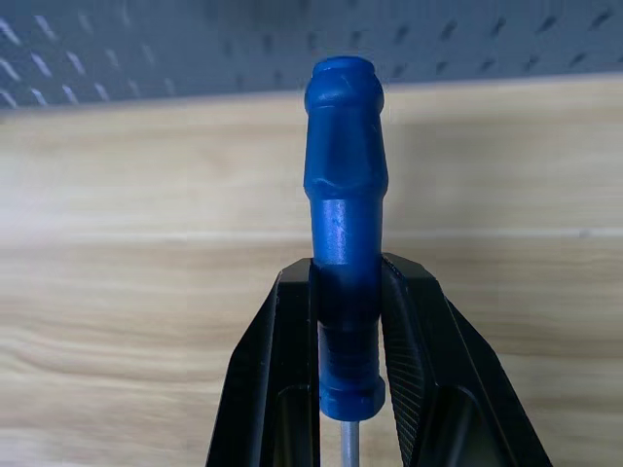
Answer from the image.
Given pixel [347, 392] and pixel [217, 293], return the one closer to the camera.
Pixel [347, 392].

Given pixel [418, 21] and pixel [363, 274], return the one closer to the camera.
Pixel [363, 274].

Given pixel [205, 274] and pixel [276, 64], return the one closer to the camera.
Pixel [205, 274].

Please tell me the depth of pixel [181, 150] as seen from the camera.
23 centimeters.

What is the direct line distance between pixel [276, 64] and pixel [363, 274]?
18 centimeters.

